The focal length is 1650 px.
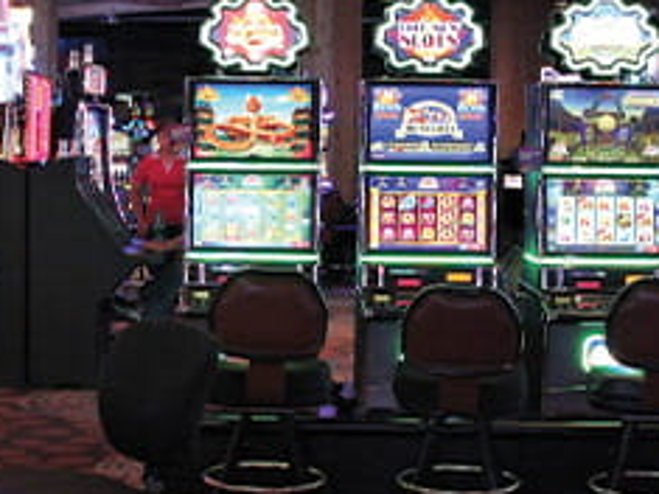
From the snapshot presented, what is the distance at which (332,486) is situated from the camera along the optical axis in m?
6.56

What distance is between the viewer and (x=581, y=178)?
7645 mm

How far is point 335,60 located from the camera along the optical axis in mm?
16423

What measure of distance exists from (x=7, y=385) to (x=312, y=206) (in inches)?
104

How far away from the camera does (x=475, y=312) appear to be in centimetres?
610

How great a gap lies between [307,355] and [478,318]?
72cm

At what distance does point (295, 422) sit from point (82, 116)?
917 cm

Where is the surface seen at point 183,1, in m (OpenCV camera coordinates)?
(-1.83, -3.09, 20.66)

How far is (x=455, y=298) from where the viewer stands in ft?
20.2

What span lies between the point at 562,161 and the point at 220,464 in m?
2.27

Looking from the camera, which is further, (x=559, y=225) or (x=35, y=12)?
(x=35, y=12)

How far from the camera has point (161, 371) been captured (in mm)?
4562

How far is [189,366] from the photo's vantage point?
452 centimetres

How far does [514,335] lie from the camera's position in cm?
614

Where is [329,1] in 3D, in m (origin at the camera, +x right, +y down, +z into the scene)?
(0.00, -2.45, 16.46)

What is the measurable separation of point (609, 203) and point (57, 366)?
3.47m

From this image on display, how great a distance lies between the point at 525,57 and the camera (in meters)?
16.6

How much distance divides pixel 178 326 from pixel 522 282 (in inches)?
138

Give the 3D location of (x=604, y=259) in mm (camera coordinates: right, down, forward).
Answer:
(1256, 56, 7614)
